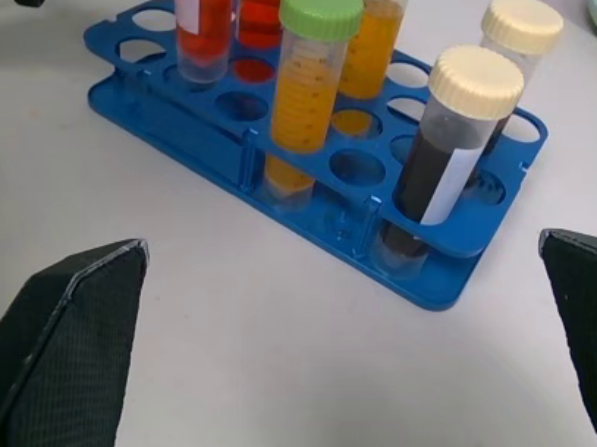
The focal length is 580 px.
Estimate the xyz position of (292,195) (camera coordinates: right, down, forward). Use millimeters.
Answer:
(-3, -15, 302)

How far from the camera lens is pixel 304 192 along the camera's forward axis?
0.302 meters

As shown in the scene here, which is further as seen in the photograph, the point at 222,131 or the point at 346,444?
the point at 222,131

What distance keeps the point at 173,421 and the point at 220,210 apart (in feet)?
0.383

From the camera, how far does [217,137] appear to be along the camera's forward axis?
297 millimetres

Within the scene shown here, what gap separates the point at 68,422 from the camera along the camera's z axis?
0.068 m

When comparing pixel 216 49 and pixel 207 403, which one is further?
pixel 216 49

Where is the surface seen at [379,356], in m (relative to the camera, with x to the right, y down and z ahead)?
(0.036, 0.060, 0.264)

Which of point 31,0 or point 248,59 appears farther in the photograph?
point 248,59

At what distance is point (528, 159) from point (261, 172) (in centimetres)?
14.2

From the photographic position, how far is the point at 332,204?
31.4cm

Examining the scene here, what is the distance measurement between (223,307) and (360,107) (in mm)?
129

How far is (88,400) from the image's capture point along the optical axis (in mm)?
74

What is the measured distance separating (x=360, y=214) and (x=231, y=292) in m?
0.081

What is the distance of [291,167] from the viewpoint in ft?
0.946

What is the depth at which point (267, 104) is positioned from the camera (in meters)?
0.304

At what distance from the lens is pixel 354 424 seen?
24.0cm

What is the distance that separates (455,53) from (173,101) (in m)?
0.148

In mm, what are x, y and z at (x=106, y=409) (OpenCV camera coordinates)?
(-26, 26, 80)

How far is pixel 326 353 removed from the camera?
0.854 ft

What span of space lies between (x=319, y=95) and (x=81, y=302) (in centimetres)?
20.0
